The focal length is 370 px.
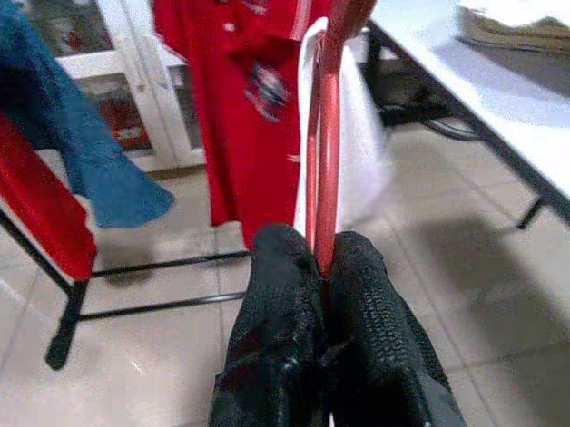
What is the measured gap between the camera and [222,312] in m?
0.941

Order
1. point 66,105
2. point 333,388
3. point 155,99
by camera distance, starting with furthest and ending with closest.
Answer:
point 155,99
point 66,105
point 333,388

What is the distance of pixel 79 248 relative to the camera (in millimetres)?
737

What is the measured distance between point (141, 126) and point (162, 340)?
725mm

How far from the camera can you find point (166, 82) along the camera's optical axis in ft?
3.540

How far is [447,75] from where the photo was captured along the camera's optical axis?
343mm

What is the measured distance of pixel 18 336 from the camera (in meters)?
0.933

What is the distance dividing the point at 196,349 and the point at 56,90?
636 millimetres

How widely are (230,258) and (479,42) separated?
825mm

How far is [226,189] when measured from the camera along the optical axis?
80.4cm

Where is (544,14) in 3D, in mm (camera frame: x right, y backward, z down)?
(205, -290, -157)

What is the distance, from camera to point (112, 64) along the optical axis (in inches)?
40.15

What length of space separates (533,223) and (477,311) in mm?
365

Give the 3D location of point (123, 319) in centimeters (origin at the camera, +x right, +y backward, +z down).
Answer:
(-41.1, -94.5, 27.1)

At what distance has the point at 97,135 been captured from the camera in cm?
50.0

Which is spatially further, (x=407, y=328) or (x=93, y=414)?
(x=93, y=414)

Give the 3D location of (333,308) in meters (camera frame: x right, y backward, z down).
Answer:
(0.009, -0.071, 0.018)

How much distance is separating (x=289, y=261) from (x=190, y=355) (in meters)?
0.890

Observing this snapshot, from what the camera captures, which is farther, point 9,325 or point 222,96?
point 9,325

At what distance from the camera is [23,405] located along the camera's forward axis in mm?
826

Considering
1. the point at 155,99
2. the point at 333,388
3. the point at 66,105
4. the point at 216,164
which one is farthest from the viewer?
the point at 155,99

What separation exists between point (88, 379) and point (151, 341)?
152mm
